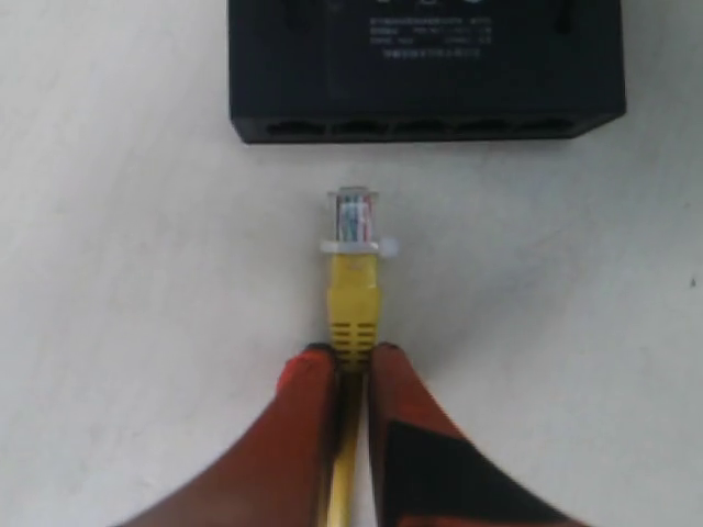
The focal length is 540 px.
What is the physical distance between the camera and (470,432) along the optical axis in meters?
0.12

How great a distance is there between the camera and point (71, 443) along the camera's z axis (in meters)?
0.12

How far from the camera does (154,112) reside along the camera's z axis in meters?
0.12

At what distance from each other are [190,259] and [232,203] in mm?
16

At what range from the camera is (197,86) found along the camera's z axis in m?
0.12

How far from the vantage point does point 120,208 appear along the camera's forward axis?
4.81 inches

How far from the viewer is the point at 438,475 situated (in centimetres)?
7.0

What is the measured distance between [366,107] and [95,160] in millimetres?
64

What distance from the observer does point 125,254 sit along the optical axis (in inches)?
4.79

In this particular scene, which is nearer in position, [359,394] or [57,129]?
[359,394]

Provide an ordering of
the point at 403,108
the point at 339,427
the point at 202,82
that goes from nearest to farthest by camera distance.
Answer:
the point at 339,427, the point at 403,108, the point at 202,82

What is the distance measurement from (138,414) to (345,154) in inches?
2.92

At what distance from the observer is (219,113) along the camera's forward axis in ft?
0.41

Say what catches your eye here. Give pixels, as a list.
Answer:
- clear plug (352, 214)

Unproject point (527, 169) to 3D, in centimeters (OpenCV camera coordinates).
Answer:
(4.2, -1.6, 12.8)

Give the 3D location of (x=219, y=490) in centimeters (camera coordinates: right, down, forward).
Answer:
(-1.5, 3.0, 6.4)

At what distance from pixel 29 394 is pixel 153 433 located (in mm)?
28

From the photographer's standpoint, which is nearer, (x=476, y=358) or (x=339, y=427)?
(x=339, y=427)
